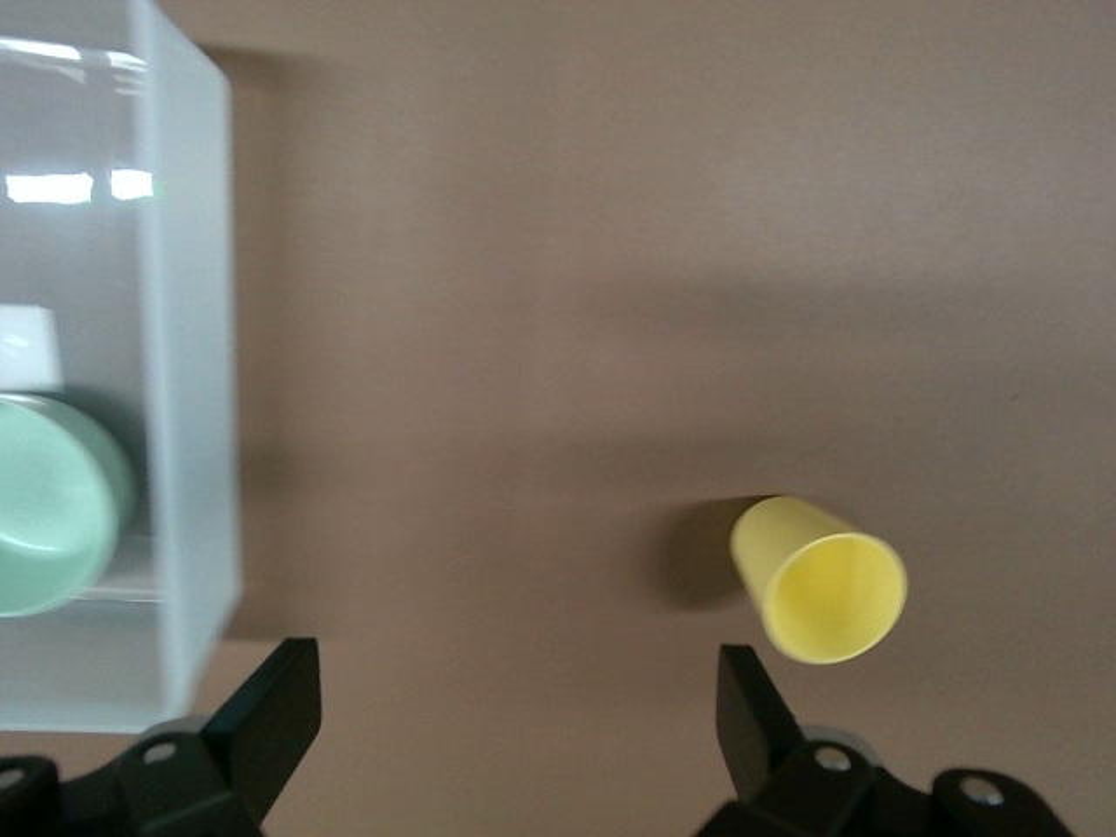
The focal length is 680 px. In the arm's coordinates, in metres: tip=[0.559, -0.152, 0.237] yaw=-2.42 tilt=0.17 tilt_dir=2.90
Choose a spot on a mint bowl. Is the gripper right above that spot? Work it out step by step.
Mint bowl: at (44, 532)
Where the gripper would land: (505, 440)
Offset right in the image ≈ -0.266 m
Offset up in the image ≈ -0.044 m
Image right, in the arm's axes = (cos(yaw), sin(yaw)) = (cos(-2.42), sin(-2.42)) = (-0.751, -0.661)
Image up, in the arm's axes = (-sin(yaw), cos(yaw)) = (0.661, -0.751)
Move = offset right × image right + offset up × image up = -0.266 × (-0.751, -0.661) + (-0.044) × (0.661, -0.751) = (0.171, 0.209) m
Goal = tip + move = (0.559, -0.152) + (0.171, 0.209) = (0.730, 0.057) m
Length of the move = √(0.171² + 0.209²) = 0.270 m
Lined up (within 0.02 m)? 0.270 ≥ 0.02, so no
